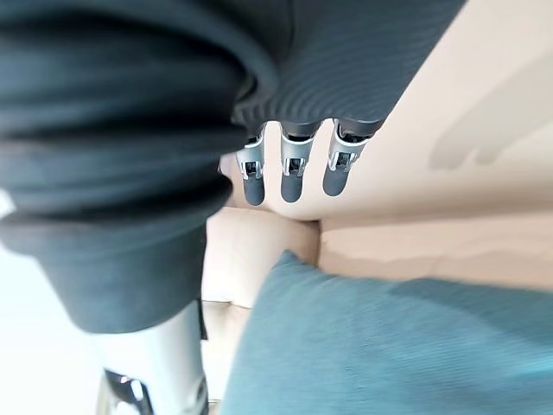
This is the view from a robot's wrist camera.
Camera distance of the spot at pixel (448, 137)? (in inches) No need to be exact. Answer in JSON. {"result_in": 12}
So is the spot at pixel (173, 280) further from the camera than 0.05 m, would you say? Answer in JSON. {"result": true}
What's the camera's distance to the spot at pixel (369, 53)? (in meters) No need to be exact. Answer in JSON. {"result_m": 0.06}
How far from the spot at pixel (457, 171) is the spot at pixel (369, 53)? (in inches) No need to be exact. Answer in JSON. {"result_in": 13}
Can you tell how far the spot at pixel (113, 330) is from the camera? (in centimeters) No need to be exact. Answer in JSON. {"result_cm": 8}
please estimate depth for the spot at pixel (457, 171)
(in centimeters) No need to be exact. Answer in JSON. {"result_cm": 33}
